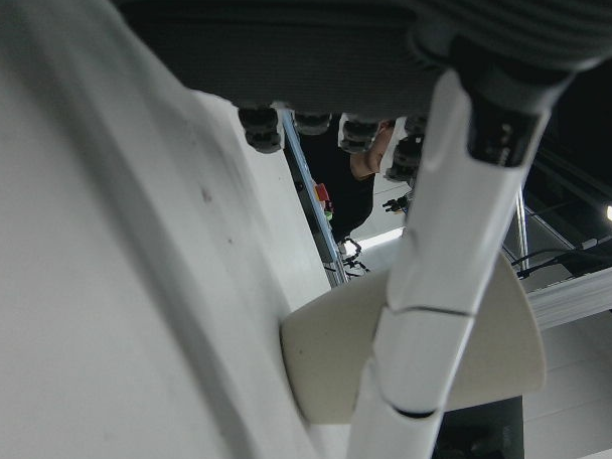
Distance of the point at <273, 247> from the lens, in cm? 29.1cm.
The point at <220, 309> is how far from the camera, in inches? 5.7in.
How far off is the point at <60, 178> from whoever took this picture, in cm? 8.2cm.
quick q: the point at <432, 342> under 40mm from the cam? No.
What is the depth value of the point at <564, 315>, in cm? 73.5cm.
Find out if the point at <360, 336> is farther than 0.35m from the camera No.
